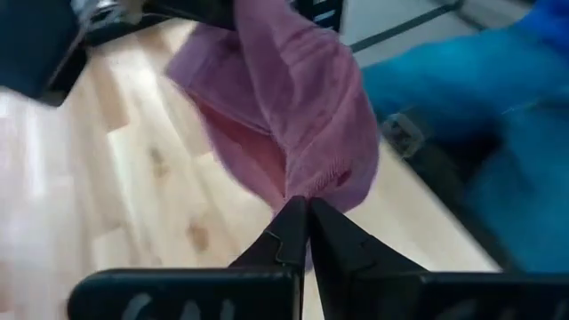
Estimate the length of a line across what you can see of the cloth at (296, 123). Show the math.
Physical span ≈ 11.0 cm
Opposite edges: (236, 27), (349, 208)
Span in the image = sqrt((349 - 236)^2 + (208 - 27)^2) = 213 px
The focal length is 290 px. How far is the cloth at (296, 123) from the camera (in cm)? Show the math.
Distance = focal length * physical span / span in the image = 290 * 11.0 / 213 = 15.0 cm
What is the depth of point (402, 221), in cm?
32.0
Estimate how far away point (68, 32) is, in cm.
9.7
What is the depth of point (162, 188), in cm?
35.5
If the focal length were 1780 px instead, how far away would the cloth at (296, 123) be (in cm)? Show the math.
Distance = focal length * physical span / span in the image = 1780 * 11.0 / 213 = 91.9 cm
